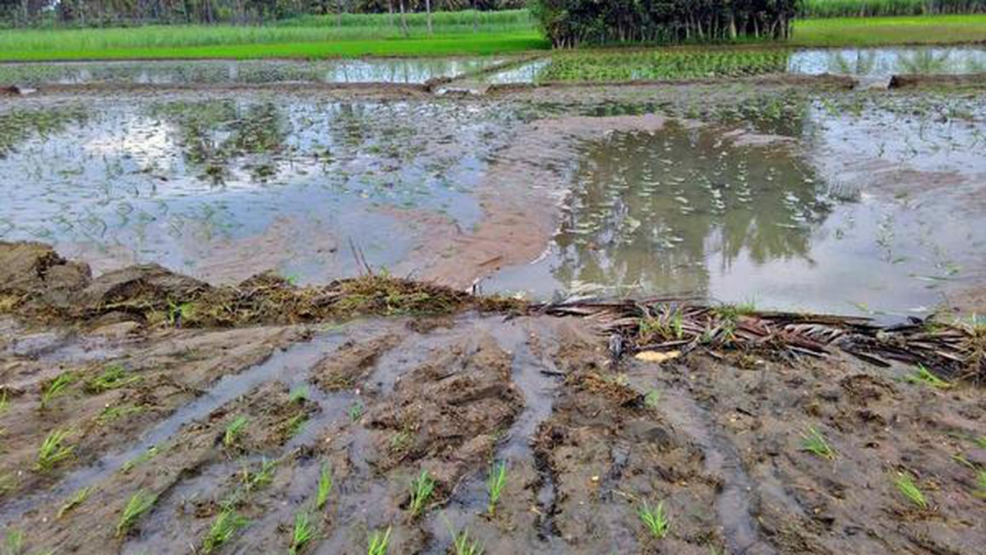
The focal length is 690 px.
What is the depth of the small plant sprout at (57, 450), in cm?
341.2
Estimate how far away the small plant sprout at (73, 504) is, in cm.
306.2
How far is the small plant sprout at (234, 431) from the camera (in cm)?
363.7
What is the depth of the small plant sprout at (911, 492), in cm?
301.0
